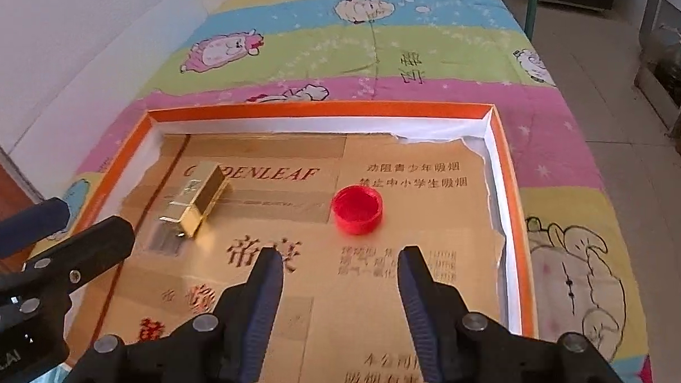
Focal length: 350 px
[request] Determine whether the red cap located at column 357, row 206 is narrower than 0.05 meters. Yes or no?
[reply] yes
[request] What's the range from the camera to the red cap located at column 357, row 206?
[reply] 0.213 meters
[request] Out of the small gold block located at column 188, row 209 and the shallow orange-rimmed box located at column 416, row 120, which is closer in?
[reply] the small gold block
